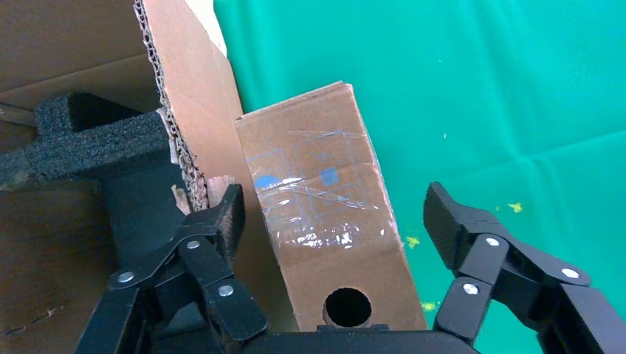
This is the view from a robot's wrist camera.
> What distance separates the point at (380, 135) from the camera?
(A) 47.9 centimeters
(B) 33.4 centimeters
(B)
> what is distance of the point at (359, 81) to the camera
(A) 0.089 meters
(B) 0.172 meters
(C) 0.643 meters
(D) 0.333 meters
(D)
